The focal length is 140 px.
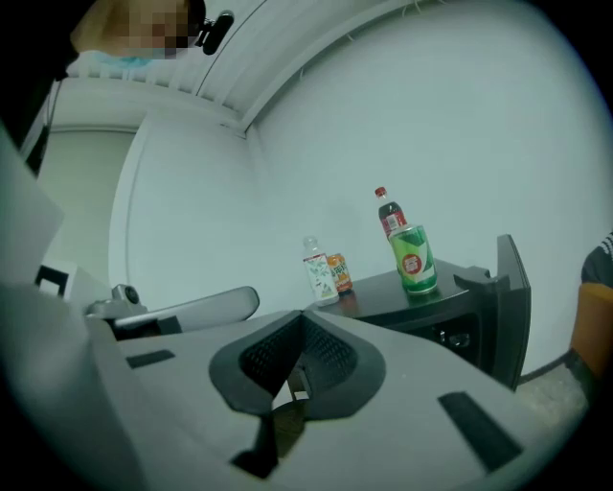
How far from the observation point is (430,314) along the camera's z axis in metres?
0.151

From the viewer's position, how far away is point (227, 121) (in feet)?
3.668

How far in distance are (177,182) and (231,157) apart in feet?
1.845

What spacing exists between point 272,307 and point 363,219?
31.78 inches

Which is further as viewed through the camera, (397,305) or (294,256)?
(294,256)

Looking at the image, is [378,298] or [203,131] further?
[203,131]

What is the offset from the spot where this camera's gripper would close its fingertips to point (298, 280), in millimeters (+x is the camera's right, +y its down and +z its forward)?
(-46, 227, 897)

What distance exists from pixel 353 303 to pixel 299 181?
89.6 centimetres

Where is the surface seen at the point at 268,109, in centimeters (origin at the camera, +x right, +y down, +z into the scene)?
(-38.6, -136.7, 117.8)

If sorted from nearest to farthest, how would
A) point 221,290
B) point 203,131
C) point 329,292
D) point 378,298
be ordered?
point 378,298 → point 329,292 → point 221,290 → point 203,131

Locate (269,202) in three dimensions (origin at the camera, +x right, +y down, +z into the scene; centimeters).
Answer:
(-29.1, -30.7, 112.5)

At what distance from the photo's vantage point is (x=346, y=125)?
2.480ft

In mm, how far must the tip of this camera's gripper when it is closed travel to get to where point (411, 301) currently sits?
193

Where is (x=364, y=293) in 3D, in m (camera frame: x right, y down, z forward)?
(0.141, 0.128, 0.324)

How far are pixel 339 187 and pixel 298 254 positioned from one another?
514mm

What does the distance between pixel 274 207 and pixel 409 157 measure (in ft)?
3.111

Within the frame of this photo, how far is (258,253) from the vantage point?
1.001m

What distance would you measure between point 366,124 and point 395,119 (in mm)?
168

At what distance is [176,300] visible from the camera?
0.542 m

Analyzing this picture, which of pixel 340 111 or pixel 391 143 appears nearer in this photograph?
pixel 391 143

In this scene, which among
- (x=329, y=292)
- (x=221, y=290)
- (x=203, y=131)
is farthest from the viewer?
(x=203, y=131)

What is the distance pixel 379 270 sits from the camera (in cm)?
70.6

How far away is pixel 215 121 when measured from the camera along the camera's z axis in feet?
3.491

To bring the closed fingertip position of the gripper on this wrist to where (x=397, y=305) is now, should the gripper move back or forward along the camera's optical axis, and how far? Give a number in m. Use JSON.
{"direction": "forward", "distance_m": 0.087}

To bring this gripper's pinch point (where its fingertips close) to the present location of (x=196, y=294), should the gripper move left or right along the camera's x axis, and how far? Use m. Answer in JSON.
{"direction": "left", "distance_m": 0.562}

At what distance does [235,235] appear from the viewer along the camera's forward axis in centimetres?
91.7

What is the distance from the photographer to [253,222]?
1.060 metres
